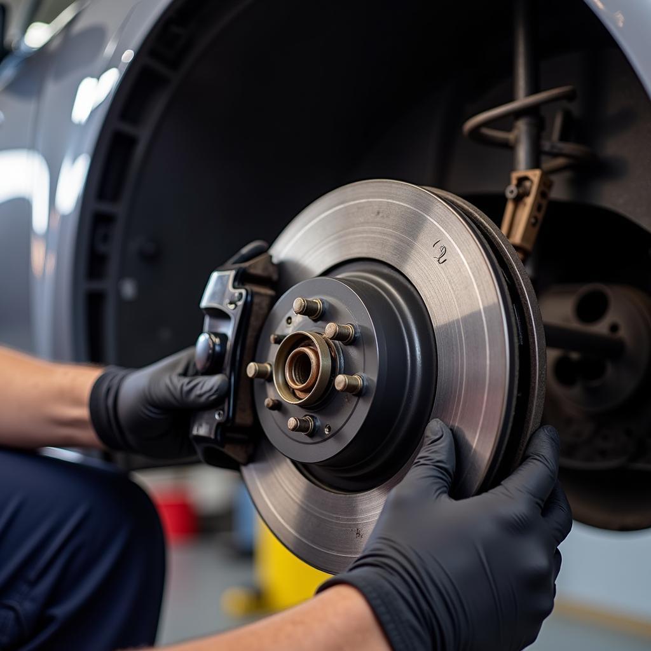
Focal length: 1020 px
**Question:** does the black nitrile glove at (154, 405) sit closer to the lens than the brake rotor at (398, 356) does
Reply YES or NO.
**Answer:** NO

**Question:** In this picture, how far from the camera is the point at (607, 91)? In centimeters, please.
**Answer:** 87.8 centimeters

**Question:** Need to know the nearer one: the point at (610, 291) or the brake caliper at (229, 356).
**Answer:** the brake caliper at (229, 356)

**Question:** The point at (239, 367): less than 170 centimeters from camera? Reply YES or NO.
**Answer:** YES

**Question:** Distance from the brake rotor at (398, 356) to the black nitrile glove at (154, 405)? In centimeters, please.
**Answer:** 27.4 centimeters

